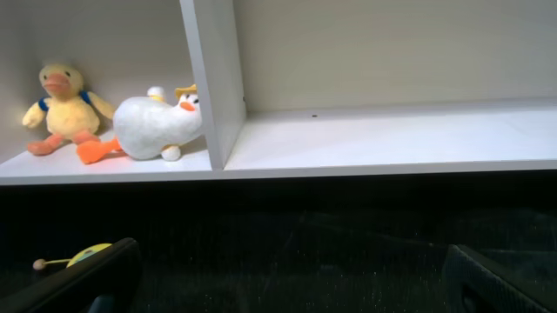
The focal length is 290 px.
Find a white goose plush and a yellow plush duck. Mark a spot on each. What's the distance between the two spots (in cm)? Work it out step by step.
White goose plush: at (157, 126), depth ≈ 33.0 cm
Yellow plush duck: at (72, 118), depth ≈ 40.9 cm
Gap in the image plane ≈ 15.9 cm
Depth gap = 40.9 - 33.0 = 7.9 cm
Total distance = √(gap in the image plane² + depth gap²) = √(15.9² + 7.9²) = 17.8 cm
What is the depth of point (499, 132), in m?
0.362
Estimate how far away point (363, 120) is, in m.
0.425
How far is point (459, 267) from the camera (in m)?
0.077
